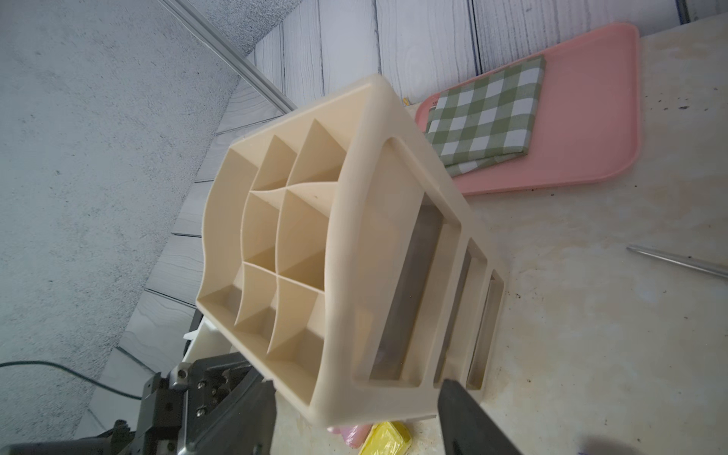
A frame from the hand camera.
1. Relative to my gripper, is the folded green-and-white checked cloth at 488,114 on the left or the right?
Right.
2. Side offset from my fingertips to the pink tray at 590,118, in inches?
11.0 inches right.
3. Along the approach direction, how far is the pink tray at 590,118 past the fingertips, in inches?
11.0 inches.
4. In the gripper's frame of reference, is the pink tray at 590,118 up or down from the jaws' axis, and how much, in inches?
2.9 inches up.
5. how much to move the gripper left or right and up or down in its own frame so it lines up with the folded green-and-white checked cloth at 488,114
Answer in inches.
7.7 inches right, 2.9 inches up.
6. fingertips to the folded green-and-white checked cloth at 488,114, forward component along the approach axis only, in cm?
36.9 centimetres.
